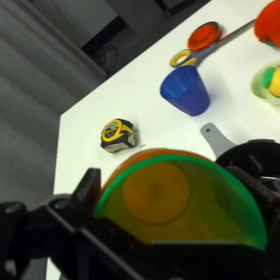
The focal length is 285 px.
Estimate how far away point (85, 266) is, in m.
0.098
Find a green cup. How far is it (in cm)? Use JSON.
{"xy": [247, 217], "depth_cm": 14.0}
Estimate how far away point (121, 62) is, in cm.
278.3
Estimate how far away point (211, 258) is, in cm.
8.9
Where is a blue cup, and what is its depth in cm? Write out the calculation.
Pixel: (186, 93)
Opposite edges: (173, 70), (195, 116)
Span in the image = sqrt((195 - 173)^2 + (116 - 70)^2) = 51 px
Actual span ≈ 10.0 cm
Distance from the camera = focal length * actual span / span in the image = 285 * 10.0 / 51 = 55.9 cm
